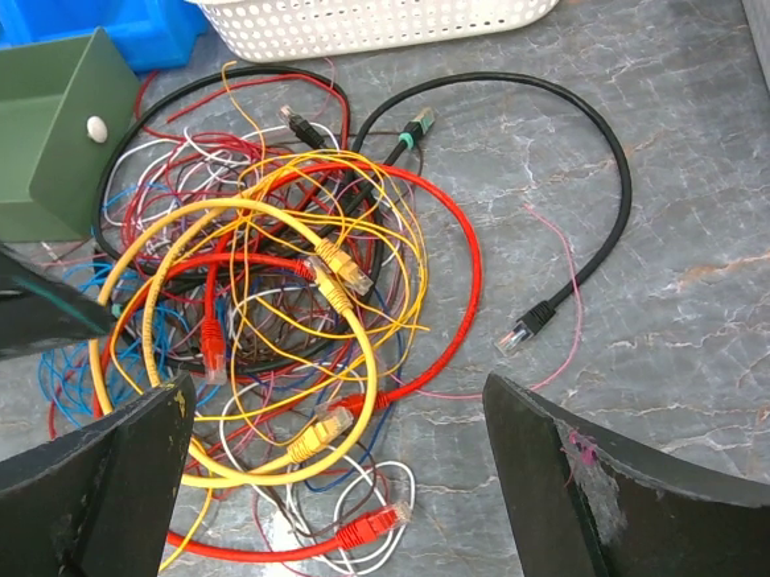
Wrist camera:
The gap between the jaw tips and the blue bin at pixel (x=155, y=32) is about 444 mm.
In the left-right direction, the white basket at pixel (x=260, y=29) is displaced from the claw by 66 mm to the left.
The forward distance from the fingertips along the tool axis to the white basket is 383 mm.
